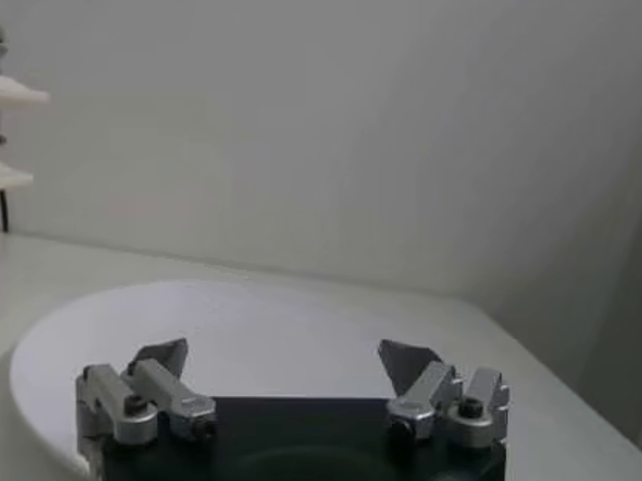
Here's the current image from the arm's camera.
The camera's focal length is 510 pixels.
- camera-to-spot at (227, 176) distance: 63.7 cm
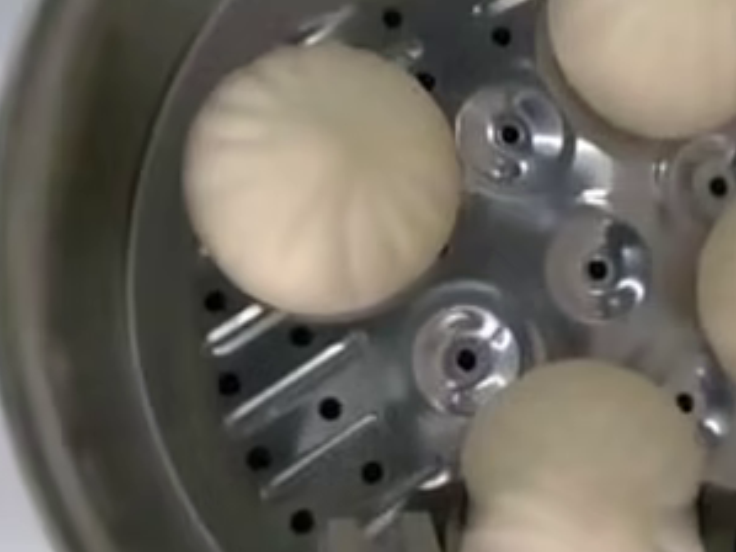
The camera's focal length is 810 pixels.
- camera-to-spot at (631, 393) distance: 22.7 cm
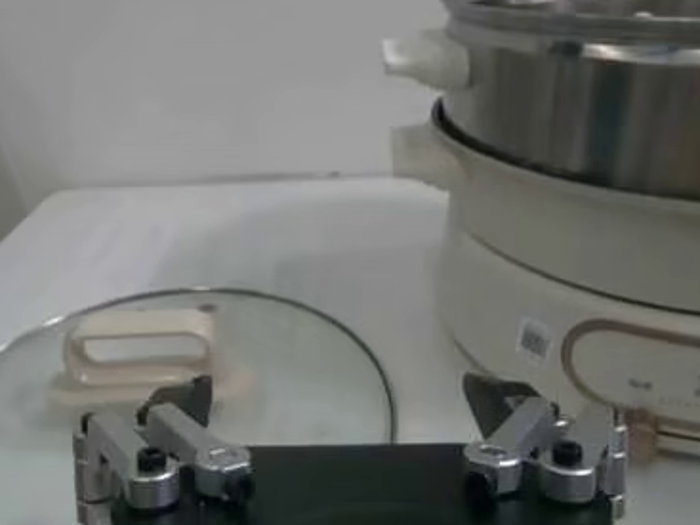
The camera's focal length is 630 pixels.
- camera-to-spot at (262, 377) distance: 40.4 cm
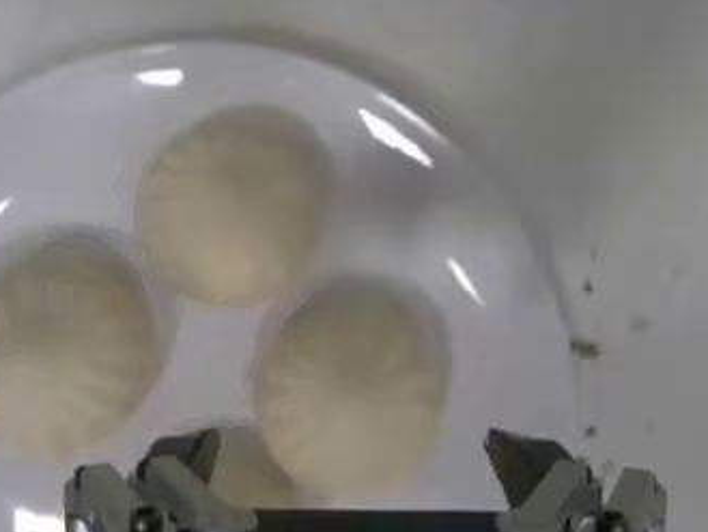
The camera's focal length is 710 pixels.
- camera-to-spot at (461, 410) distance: 30.3 cm
